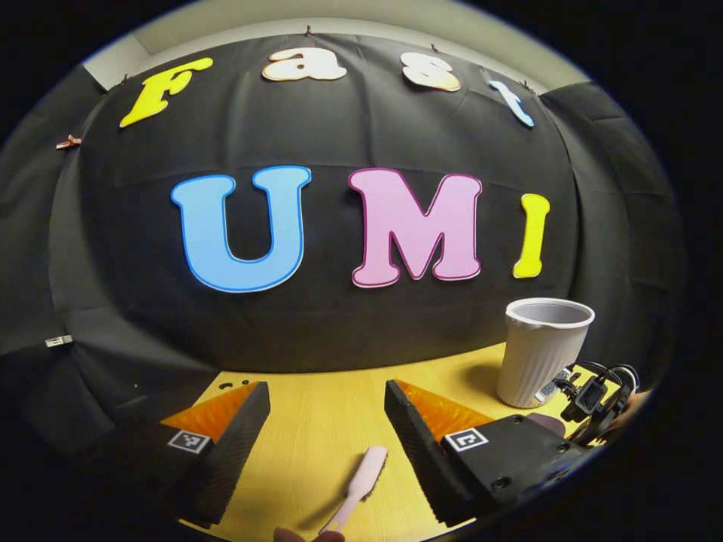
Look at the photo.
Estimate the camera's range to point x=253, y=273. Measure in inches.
Roughly 18 in.

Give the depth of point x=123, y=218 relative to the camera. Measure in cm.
Roughly 37 cm.

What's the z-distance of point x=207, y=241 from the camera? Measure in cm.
Estimated at 43 cm.

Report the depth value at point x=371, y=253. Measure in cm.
Approximately 51 cm.

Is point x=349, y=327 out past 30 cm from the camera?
Yes.

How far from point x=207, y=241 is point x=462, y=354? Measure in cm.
Somewhere around 78 cm.

